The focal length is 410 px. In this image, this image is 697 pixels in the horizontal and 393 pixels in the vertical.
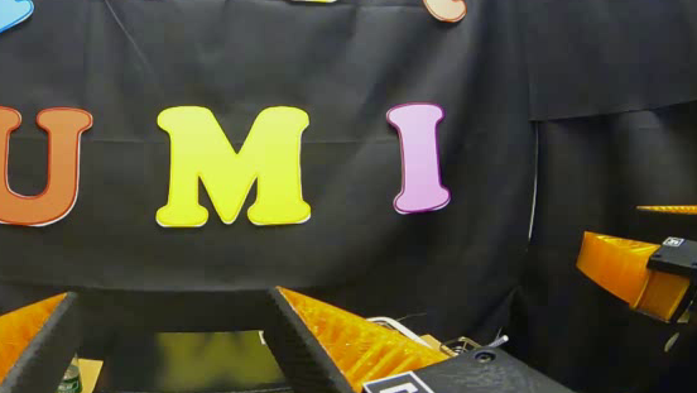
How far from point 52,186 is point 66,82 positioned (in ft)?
0.821

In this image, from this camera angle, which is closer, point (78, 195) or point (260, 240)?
point (78, 195)

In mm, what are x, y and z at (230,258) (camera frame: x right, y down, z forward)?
(-235, 149, 808)

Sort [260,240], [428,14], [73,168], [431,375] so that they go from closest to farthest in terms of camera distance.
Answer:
[431,375]
[73,168]
[260,240]
[428,14]

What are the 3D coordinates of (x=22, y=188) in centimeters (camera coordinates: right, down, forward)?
(-63.3, 1.1, 60.8)

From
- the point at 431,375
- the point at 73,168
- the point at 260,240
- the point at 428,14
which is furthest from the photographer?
the point at 428,14

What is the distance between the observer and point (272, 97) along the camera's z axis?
32.99 inches

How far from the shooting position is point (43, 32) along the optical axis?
22.85 inches

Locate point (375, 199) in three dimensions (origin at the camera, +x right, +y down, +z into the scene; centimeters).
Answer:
(6.4, 0.8, 93.6)

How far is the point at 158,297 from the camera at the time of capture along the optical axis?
736 millimetres

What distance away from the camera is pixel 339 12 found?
35.30 inches

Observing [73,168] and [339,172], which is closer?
[73,168]

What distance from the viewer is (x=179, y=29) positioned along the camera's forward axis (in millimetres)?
723

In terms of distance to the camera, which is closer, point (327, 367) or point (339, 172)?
point (327, 367)

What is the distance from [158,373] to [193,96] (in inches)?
23.87

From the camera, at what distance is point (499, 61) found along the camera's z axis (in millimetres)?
1045

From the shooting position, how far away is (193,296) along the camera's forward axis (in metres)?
0.768

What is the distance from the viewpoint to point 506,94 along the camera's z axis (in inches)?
41.12

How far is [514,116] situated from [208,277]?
2.938ft

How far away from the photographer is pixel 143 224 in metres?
0.729

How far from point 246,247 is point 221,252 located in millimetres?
54

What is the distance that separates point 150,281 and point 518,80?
1.093 metres

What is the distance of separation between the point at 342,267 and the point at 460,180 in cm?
38.8
